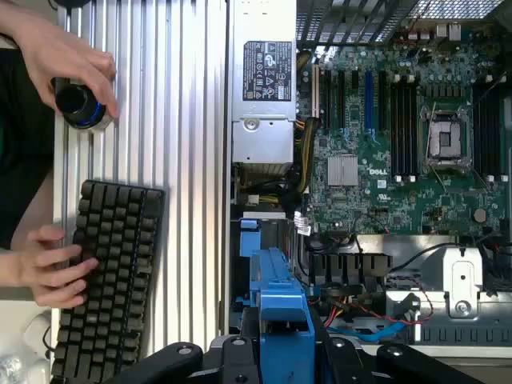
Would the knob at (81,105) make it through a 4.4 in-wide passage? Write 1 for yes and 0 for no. 1
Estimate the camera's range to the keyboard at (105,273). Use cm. 45.2 cm
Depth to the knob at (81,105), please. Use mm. 434 mm
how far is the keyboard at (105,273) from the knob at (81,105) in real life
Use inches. 9.4 in
